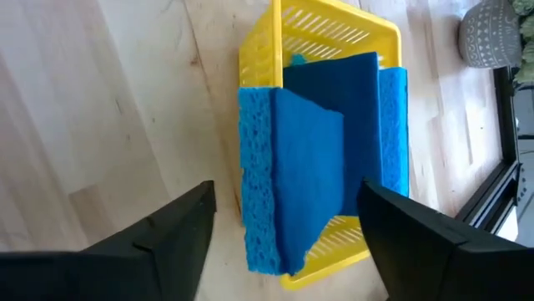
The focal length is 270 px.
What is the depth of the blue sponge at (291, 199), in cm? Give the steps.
Real size ≈ 7.8 cm
Opposite edges: (290, 92), (293, 273)
Size in pixels = √((293 - 290)² + (273 - 92)²) = 181 px
Depth = focal length · real size / size in pixels = 270 · 7.8 / 181 = 11.6 cm
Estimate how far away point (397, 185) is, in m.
0.174
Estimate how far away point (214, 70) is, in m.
0.176
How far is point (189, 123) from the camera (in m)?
0.168
